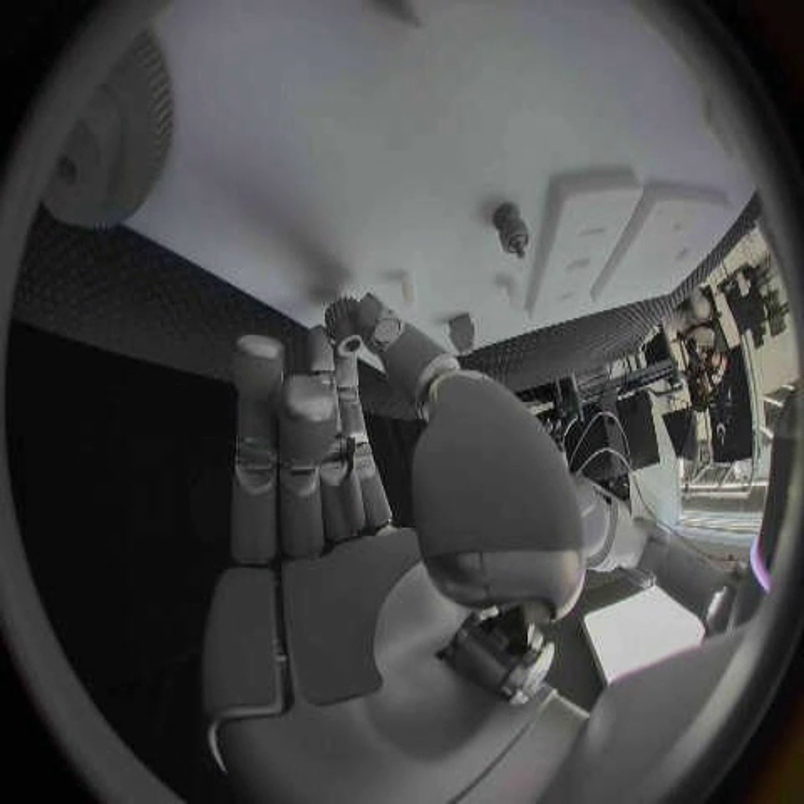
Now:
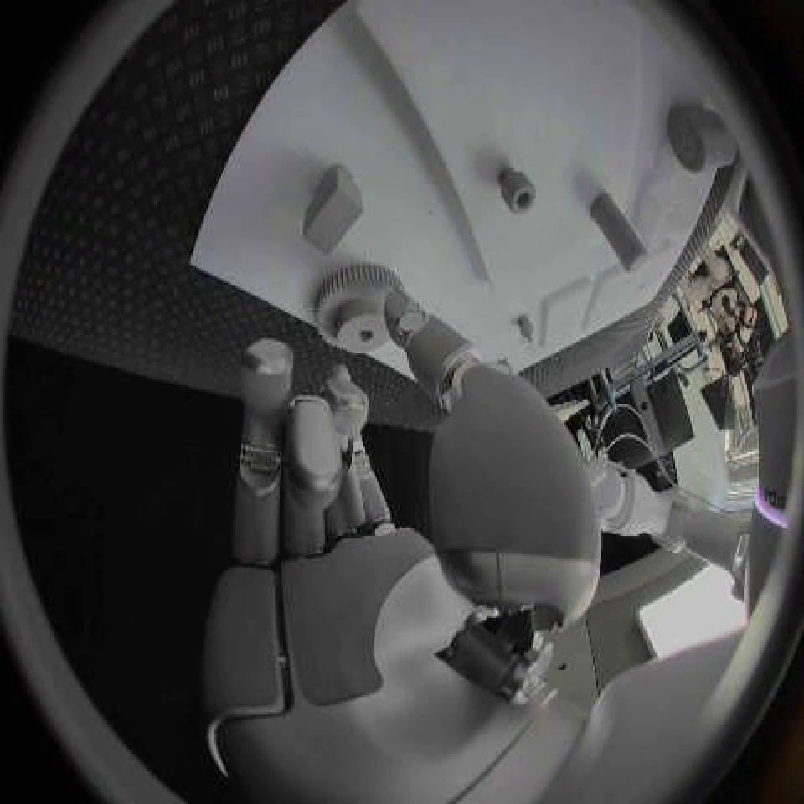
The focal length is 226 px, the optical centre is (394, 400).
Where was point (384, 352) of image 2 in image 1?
[203, 247]
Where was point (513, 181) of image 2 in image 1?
moved
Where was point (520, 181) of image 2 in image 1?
moved
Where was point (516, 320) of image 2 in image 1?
[493, 217]
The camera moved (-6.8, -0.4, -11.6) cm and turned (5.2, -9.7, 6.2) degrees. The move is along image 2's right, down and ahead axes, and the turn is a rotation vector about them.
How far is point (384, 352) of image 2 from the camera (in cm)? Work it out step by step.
Match in image 1: (203, 247)
Lens distortion: too large to triangulate
Depth ≈ 20.4 cm
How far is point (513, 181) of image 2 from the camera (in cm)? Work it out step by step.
Match in image 1: it moved, so can't triangulate
Depth ≈ 6.7 cm
